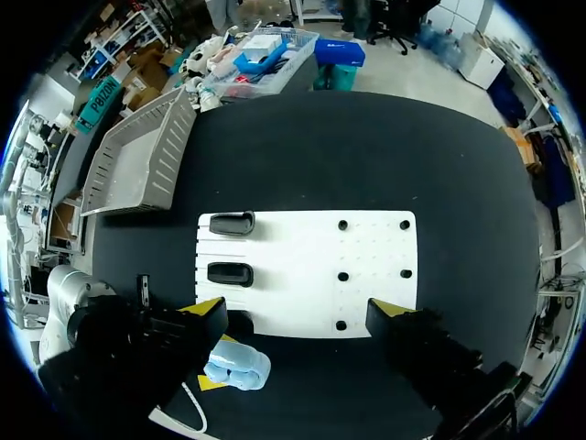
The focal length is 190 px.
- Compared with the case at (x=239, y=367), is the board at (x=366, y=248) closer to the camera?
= nope
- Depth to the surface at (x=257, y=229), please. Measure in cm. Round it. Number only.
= 24
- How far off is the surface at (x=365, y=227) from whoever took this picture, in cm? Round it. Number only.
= 23
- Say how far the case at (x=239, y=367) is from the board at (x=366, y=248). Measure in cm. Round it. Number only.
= 19
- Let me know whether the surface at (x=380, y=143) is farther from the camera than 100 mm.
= yep
